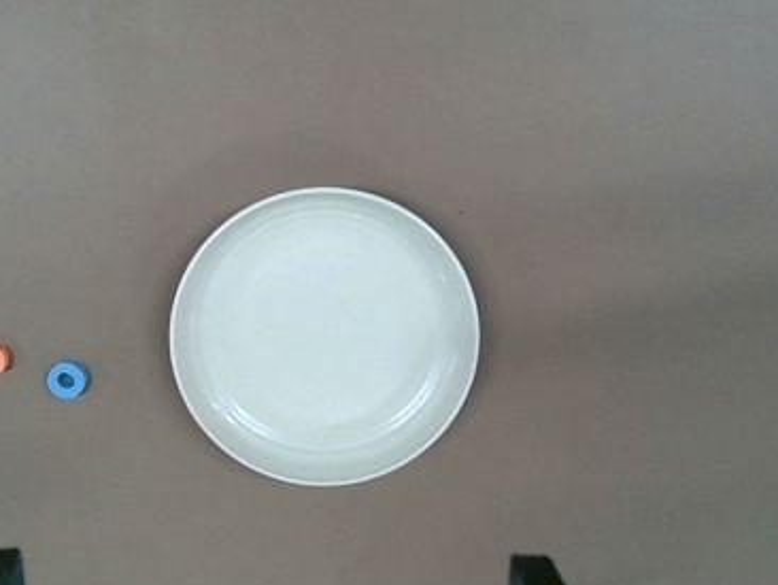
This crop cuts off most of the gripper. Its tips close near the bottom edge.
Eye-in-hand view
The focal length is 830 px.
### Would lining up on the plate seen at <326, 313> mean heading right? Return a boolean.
true

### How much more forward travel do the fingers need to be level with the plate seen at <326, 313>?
Around 0.382 m forward.

